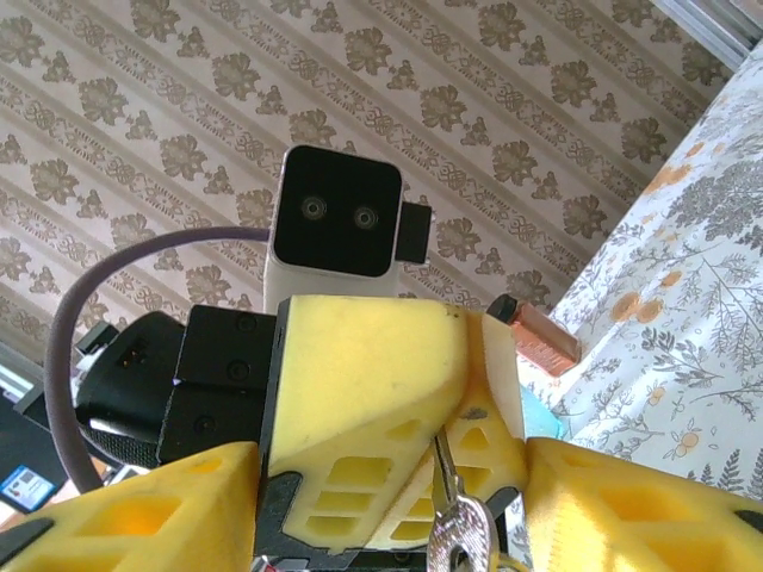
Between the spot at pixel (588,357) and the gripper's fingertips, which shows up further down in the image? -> The gripper's fingertips.
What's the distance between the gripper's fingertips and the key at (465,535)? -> 29 mm.
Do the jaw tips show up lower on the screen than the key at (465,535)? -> No.
